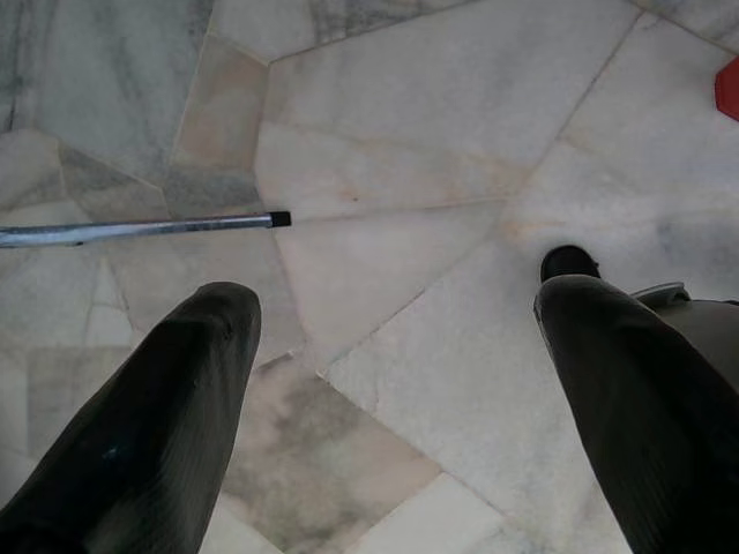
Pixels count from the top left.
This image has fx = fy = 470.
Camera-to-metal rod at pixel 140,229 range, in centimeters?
The metal rod at pixel 140,229 appears at a camera distance of 55.7 cm.
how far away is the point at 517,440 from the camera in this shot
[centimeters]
The point at 517,440 lies at roughly 65.1 cm from the camera.
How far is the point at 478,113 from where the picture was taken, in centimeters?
Relative to the camera, the point at 478,113 sits at a depth of 61.4 cm.
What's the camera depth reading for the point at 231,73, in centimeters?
The point at 231,73 has a depth from the camera of 69.9 cm.
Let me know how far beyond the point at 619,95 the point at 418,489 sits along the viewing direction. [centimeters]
The range offset of the point at 418,489 beyond the point at 619,95 is 13.0 cm.
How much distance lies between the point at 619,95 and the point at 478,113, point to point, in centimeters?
The segment joining the point at 619,95 and the point at 478,113 has a length of 17.0 cm.
